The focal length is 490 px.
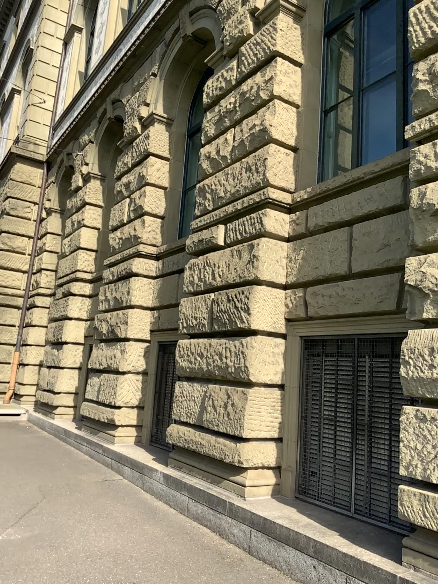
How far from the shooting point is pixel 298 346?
16.1 ft

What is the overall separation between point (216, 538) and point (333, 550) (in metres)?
1.25

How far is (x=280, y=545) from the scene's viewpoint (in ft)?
12.5

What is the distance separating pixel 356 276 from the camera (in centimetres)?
429

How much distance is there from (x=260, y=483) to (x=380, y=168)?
3.05m

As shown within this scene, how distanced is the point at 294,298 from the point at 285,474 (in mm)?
1702

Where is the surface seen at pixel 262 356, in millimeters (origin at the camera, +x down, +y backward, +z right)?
(681, -4758, 429)

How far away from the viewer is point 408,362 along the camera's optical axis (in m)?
3.23

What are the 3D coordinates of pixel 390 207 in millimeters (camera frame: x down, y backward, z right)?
(-653, -4098, 1437)

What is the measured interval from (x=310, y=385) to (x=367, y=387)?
0.68 meters

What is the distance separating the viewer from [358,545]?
3.40 metres

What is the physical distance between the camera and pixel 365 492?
4098 mm

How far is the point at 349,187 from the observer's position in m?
4.53

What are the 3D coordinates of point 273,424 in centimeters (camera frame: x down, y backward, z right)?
(131, -464, 53)

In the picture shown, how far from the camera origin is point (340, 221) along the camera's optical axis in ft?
15.0

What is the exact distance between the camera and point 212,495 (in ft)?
15.5
